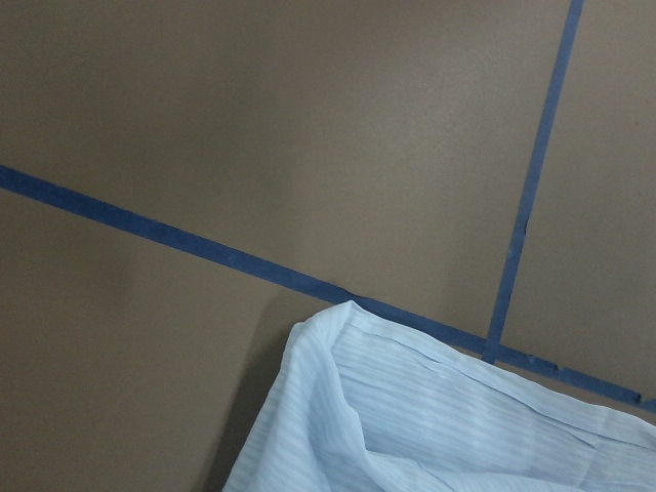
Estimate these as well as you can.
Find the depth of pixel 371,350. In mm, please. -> 254 mm
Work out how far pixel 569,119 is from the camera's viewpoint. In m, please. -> 0.318 m
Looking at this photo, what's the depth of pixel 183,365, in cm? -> 23.4 cm
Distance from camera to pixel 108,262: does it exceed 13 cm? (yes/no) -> Yes
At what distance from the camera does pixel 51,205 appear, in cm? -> 22.2 cm
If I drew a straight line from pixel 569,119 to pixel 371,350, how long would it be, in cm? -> 20.7 cm
